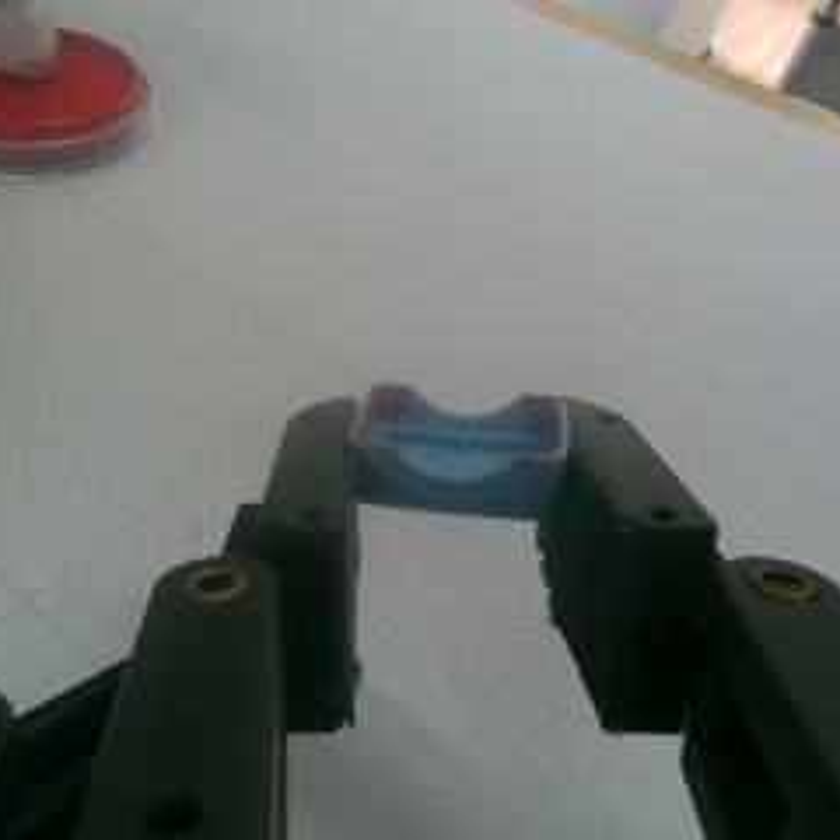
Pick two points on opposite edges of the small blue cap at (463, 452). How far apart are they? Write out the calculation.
Physical size ≈ 2.6 cm
Edge pixels: (350, 445), (566, 460)
Apparent size = √((566 - 350)² + (460 - 445)²) = 217 px
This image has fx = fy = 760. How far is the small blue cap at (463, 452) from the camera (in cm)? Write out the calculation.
Depth = focal length × physical size / apparent size = 760 × 2.6 / 217 = 9.1 cm
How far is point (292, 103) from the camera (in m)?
0.290
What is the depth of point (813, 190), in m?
0.319
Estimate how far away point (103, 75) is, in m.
0.251
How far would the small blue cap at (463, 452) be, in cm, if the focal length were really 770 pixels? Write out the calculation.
Depth = focal length × physical size / apparent size = 770 × 2.6 / 217 = 9.2 cm
